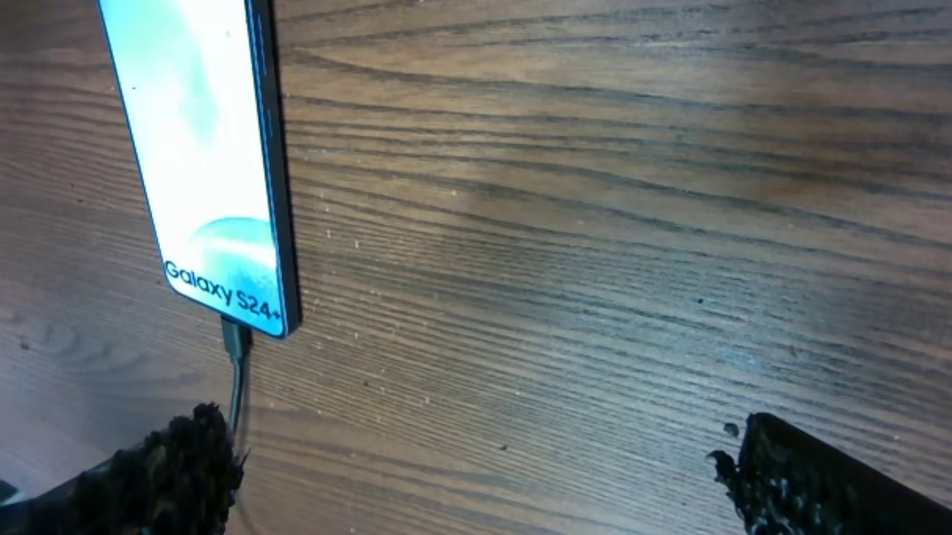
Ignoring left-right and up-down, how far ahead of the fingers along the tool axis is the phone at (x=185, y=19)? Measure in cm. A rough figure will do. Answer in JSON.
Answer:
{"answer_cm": 11}
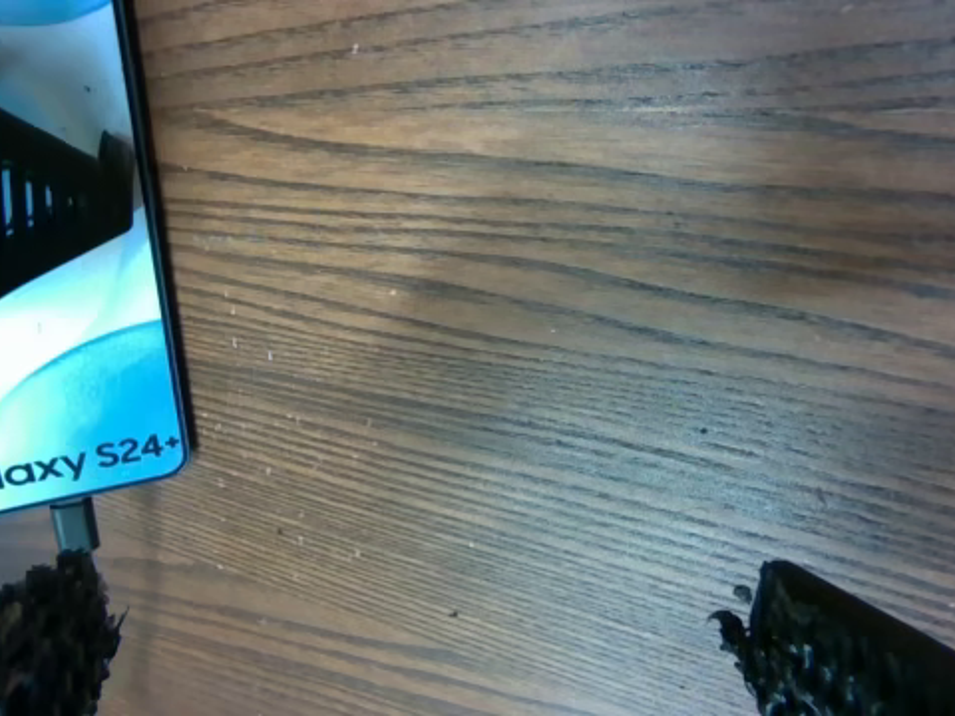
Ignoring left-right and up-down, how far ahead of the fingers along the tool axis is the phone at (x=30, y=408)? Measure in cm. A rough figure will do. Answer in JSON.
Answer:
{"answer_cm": 10}
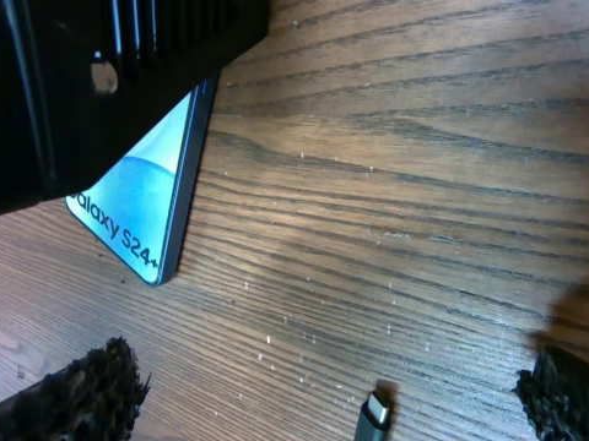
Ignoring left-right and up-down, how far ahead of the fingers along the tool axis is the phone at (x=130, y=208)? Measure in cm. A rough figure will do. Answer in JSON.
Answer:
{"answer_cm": 8}
